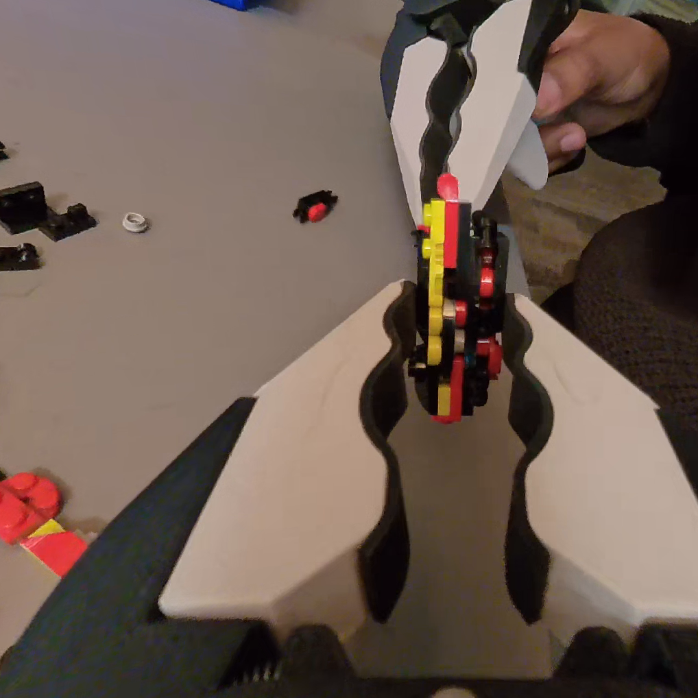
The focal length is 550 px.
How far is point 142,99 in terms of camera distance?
0.945ft

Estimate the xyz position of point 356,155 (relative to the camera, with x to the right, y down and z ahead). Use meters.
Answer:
(0.007, -0.107, 0.309)

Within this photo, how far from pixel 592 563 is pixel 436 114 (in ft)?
0.68

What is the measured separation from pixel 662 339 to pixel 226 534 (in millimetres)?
204

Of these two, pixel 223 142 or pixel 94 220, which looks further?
pixel 223 142

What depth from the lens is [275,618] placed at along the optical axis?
0.07 metres

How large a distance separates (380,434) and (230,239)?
0.17m

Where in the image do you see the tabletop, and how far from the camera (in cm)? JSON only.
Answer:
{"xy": [175, 131], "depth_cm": 28.0}

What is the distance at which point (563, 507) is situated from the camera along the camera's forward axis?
71mm

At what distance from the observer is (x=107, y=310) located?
8.18 inches

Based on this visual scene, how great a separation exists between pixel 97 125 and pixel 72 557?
0.19 meters

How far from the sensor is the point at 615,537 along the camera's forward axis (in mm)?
66

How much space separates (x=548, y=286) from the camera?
1.47m

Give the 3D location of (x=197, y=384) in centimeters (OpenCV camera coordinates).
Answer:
(-4.7, 1.2, 19.8)

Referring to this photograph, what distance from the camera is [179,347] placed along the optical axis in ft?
0.68

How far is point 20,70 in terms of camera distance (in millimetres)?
277
